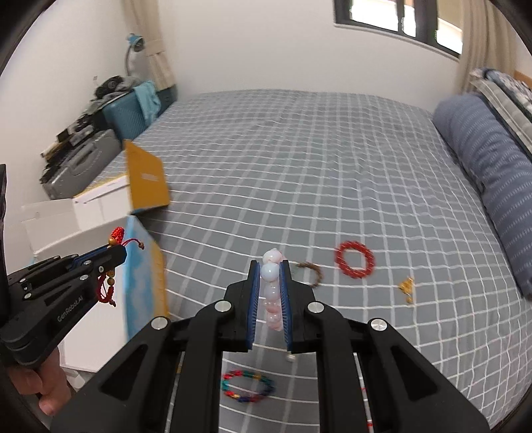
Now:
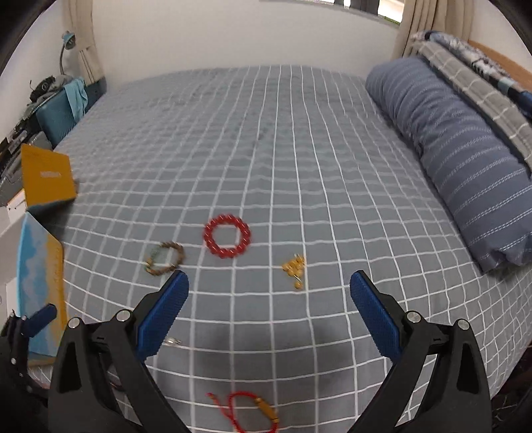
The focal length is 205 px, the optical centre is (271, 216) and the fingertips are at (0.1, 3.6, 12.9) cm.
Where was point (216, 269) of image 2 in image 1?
[351, 287]
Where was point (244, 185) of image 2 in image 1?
[359, 215]
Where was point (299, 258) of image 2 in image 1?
[409, 279]
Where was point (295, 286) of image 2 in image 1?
[407, 301]
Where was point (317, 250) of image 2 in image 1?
[420, 274]
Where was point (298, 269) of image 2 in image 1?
[409, 288]
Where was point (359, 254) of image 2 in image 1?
[446, 278]
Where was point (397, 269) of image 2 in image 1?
[469, 290]
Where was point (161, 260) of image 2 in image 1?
[298, 279]
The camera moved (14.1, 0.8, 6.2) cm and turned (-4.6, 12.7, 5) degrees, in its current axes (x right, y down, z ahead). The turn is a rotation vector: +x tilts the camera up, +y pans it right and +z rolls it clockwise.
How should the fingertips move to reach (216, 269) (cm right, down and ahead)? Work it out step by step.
Same point in image 1: (351, 287)
Lens distortion: too large to triangulate
Depth by eye: about 26.6 cm
Right of the camera: about -7.5 cm
Down from the camera: about 7.1 cm
From the fingertips = (right, down, depth) - fingertips = (-7.5, 7.1, 26.6) - (0.1, 3.6, 12.9) = (-7.6, 3.5, 13.7) cm
Would closing now pinch that exact spot? no
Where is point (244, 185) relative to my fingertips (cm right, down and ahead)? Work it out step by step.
Same point in image 1: (359, 215)
Lens distortion: too large to triangulate
Depth by eye: about 37.6 cm
Right of the camera: about -5.1 cm
Down from the camera: about -5.9 cm
From the fingertips = (right, down, depth) - fingertips = (-5.1, -5.9, 37.6) - (0.1, 3.6, 12.9) = (-5.2, -9.5, 24.7) cm
Would closing now pinch that exact spot? no
